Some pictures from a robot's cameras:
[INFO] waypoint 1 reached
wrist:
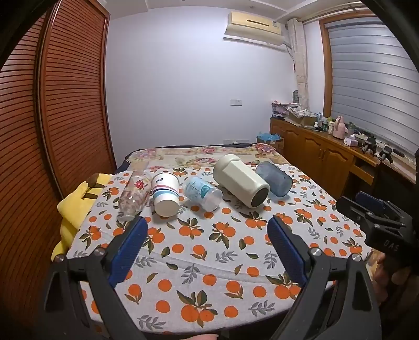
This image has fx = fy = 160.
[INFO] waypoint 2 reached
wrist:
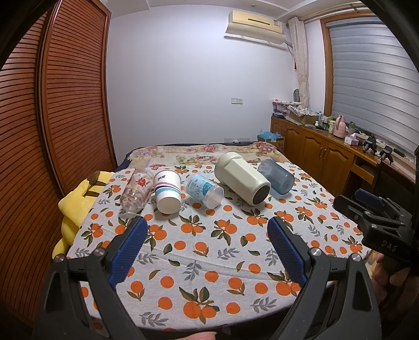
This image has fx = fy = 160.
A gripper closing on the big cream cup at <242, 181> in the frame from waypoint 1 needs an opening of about 73 mm.
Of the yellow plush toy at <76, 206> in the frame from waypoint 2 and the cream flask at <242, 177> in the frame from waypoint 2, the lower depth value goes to the cream flask.
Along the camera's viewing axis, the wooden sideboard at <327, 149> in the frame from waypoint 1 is 1264 mm out.
